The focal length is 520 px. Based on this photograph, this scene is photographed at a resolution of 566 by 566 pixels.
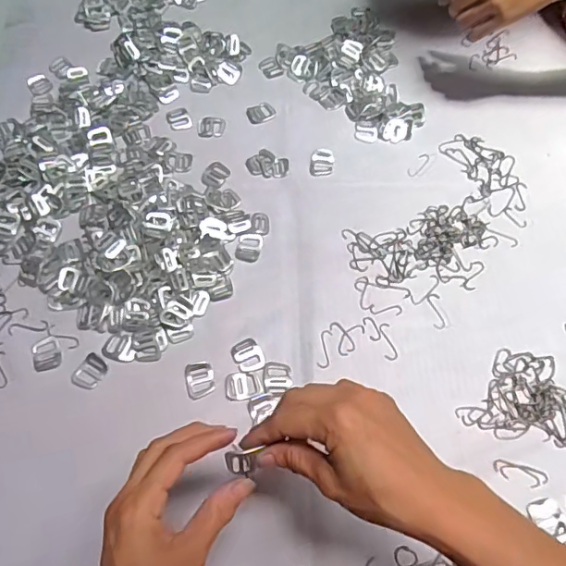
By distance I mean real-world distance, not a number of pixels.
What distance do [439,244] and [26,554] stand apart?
0.49 metres

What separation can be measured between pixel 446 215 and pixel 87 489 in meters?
0.46

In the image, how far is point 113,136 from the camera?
62.9 centimetres

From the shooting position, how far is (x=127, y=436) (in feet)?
1.56

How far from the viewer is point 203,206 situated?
22.72 inches

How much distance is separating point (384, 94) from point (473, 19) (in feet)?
0.42

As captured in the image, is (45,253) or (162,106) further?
(162,106)

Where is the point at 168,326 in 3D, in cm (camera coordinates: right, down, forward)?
(-11.4, 4.3, 51.5)

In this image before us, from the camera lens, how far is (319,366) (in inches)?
19.75

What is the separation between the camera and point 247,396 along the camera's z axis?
1.605ft

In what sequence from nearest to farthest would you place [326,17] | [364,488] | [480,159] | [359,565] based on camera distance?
1. [364,488]
2. [359,565]
3. [480,159]
4. [326,17]

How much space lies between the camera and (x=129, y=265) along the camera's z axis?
1.748 feet

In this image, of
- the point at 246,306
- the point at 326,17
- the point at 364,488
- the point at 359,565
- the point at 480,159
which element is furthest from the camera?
the point at 326,17

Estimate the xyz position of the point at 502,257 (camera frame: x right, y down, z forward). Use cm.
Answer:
(23.9, -2.8, 56.1)

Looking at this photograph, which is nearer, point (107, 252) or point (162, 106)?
point (107, 252)

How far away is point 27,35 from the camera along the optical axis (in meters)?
0.71

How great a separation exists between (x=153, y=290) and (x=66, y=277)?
0.10m

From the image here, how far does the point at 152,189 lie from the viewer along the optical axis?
58.9cm

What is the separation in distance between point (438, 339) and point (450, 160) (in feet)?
0.76

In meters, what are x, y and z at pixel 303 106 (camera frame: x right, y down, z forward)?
(0.026, -0.223, 0.654)

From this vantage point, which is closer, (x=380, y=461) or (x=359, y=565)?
(x=380, y=461)

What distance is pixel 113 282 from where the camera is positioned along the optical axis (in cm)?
52.9

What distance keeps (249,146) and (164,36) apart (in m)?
0.21
